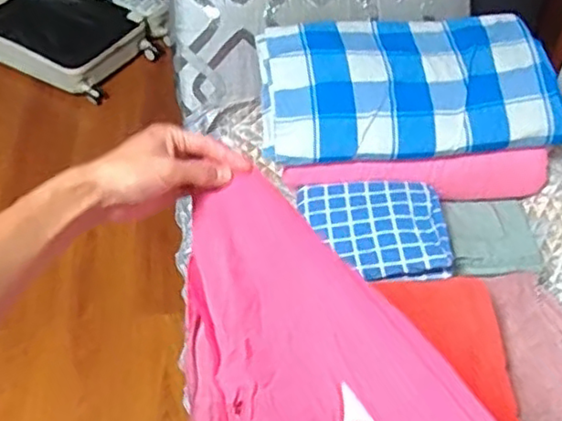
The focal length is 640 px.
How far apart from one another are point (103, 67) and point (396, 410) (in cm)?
192.0

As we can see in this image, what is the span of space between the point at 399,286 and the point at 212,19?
0.726 metres

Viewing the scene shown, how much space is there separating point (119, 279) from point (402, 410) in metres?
1.359

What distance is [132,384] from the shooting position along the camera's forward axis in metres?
1.516

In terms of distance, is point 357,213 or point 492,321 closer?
point 492,321

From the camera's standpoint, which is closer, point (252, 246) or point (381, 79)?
point (252, 246)

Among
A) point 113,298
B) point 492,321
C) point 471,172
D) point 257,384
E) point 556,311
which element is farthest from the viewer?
point 113,298

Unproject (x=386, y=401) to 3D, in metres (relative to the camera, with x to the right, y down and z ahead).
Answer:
(0.077, 0.141, 0.473)

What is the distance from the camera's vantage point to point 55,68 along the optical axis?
2069mm

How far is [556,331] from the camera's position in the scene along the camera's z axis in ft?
3.620

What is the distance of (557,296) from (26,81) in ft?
5.621

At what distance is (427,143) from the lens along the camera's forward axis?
121.3 centimetres

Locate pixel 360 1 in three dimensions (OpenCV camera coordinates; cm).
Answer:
(18.2, -47.8, 145.4)

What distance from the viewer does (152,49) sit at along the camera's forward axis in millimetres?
2249

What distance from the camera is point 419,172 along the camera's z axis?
1249 mm

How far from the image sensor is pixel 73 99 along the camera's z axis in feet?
6.782

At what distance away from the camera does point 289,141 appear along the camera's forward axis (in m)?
1.221

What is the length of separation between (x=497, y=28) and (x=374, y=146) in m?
0.410

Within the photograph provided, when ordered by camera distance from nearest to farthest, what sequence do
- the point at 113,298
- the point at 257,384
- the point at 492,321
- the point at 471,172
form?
the point at 257,384
the point at 492,321
the point at 471,172
the point at 113,298

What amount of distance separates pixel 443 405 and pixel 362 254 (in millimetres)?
713

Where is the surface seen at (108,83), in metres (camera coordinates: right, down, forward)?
(-0.582, -0.428, 2.161)

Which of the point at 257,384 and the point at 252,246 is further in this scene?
the point at 257,384

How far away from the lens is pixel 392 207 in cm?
119.2
